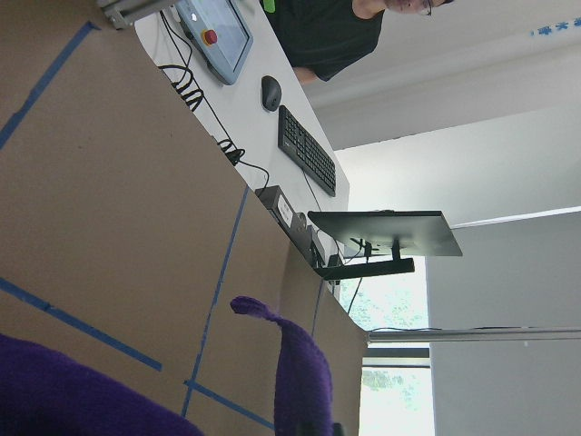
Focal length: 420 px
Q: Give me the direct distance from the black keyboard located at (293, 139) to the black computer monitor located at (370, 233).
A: 417 millimetres
